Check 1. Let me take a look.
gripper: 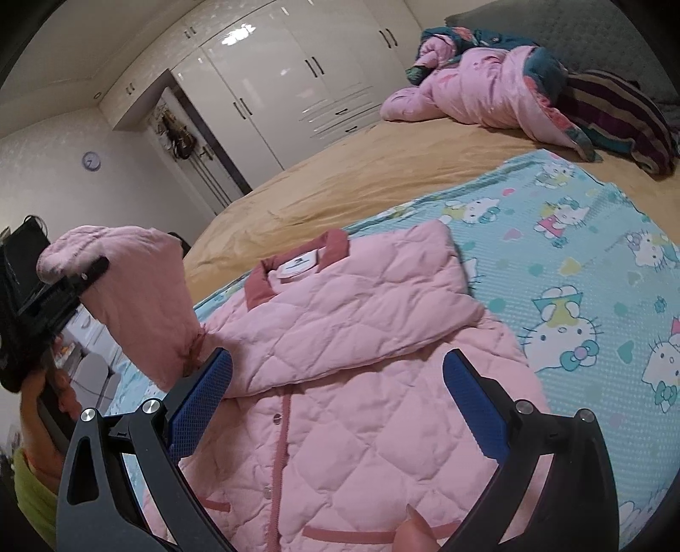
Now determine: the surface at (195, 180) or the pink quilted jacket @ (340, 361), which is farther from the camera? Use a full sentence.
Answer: Out of the surface at (195, 180) and the pink quilted jacket @ (340, 361), the one further from the camera is the surface at (195, 180).
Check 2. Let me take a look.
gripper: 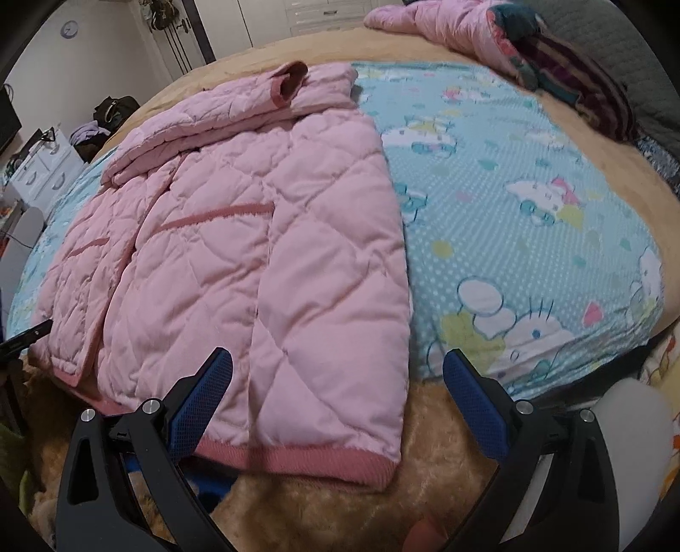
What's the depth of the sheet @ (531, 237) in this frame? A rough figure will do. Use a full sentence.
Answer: The camera sees the sheet @ (531, 237) at a depth of 18 centimeters.
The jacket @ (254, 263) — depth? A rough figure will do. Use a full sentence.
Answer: The camera sees the jacket @ (254, 263) at a depth of 17 centimeters.
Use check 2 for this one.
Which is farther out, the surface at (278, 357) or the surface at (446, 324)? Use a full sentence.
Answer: Between the surface at (278, 357) and the surface at (446, 324), the object deeper in the scene is the surface at (446, 324).
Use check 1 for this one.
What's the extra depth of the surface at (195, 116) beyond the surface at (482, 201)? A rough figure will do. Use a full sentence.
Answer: The depth offset of the surface at (195, 116) relative to the surface at (482, 201) is 165 centimeters.
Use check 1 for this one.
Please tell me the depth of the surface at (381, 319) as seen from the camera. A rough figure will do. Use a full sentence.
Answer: The distance between the lens and the surface at (381, 319) is 29 centimeters.
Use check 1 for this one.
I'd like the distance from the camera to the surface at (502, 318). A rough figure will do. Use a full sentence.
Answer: The surface at (502, 318) lies at roughly 26 centimeters from the camera.
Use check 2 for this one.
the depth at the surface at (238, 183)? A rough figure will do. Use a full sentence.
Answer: The estimated depth of the surface at (238, 183) from the camera is 22 centimeters.
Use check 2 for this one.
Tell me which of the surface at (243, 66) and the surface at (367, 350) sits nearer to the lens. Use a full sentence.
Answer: Out of the surface at (243, 66) and the surface at (367, 350), closest to the camera is the surface at (367, 350).
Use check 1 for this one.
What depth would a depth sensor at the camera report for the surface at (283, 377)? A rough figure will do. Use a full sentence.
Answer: From where the picture was taken, the surface at (283, 377) is about 30 centimeters away.
